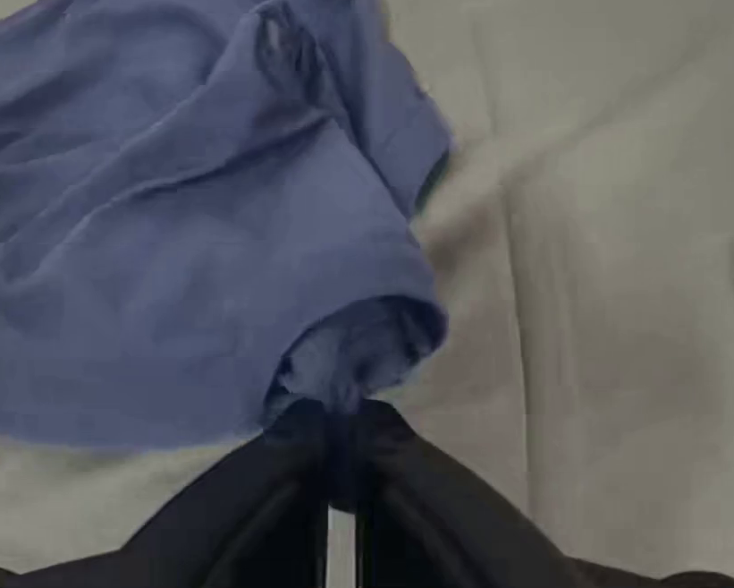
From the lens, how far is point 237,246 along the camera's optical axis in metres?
0.19

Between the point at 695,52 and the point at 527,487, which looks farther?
the point at 695,52

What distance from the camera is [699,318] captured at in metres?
0.16

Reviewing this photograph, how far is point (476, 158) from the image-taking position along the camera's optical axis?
19.5 centimetres

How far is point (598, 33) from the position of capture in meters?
0.21

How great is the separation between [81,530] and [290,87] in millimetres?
210

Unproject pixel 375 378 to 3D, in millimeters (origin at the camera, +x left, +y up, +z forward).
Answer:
(-3, -27, 164)

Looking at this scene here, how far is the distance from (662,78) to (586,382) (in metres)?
0.14

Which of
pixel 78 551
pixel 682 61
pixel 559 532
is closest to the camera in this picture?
pixel 559 532

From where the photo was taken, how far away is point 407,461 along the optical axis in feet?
0.29

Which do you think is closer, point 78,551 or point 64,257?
point 78,551

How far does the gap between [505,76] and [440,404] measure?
145 mm

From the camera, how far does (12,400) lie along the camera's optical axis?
0.19 metres

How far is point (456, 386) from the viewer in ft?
0.54

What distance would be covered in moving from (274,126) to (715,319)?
0.623 ft

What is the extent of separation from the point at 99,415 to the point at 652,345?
205mm

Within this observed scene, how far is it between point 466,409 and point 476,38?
6.69 inches

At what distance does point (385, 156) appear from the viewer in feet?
0.64

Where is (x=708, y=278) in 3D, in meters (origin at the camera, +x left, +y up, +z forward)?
(-0.124, 0.000, 0.160)

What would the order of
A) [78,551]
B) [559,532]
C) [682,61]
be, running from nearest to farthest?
[559,532] < [78,551] < [682,61]

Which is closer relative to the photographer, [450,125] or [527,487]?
[527,487]

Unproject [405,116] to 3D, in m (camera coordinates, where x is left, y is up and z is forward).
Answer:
(-0.016, 0.073, 0.200)

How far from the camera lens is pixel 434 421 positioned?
16.2 cm
